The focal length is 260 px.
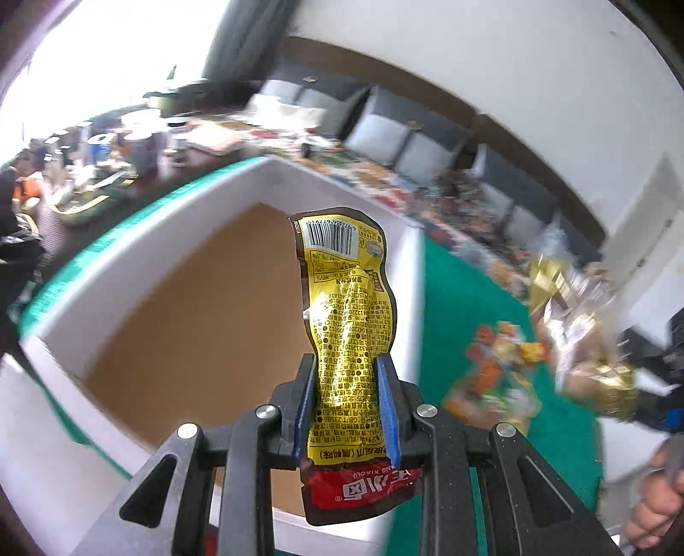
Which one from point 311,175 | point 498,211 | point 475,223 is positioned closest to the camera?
point 311,175

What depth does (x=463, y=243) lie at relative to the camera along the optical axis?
3.173ft

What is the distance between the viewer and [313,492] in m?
0.09

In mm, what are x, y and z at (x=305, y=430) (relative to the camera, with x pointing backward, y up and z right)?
(-77, -45, -13)

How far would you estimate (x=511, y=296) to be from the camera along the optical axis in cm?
69.7

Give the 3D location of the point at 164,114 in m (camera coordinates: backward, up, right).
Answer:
(-0.856, 0.899, -0.911)

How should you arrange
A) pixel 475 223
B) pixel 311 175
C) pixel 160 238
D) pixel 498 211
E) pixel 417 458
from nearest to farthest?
pixel 417 458 → pixel 160 238 → pixel 311 175 → pixel 475 223 → pixel 498 211

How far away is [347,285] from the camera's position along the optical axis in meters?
0.12

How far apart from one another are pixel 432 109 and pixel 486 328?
1221mm

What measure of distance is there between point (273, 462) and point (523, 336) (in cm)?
71.7

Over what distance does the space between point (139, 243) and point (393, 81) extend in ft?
4.83

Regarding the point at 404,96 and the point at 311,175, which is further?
the point at 404,96

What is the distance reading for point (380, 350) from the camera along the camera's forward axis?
0.12m

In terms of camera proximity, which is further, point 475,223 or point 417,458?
point 475,223

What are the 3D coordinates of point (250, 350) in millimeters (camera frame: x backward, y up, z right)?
(-280, -65, -108)

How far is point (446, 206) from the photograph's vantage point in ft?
3.33

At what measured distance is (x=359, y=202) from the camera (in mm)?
431

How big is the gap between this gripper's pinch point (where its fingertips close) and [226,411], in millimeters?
168

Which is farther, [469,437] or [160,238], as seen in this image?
[160,238]

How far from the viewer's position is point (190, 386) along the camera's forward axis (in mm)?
221

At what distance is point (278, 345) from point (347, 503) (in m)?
0.23

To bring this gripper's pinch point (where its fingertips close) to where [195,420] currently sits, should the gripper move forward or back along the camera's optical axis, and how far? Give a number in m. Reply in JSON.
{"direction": "forward", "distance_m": 0.070}

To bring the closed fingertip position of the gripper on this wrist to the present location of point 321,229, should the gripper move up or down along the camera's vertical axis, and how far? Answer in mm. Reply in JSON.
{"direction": "up", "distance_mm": 67}

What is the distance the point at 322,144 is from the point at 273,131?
0.815 feet

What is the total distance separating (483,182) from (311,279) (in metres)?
1.38

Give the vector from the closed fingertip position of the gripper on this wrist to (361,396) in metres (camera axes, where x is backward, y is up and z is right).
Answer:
(0.028, -0.008, 0.007)

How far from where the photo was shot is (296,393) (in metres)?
0.09
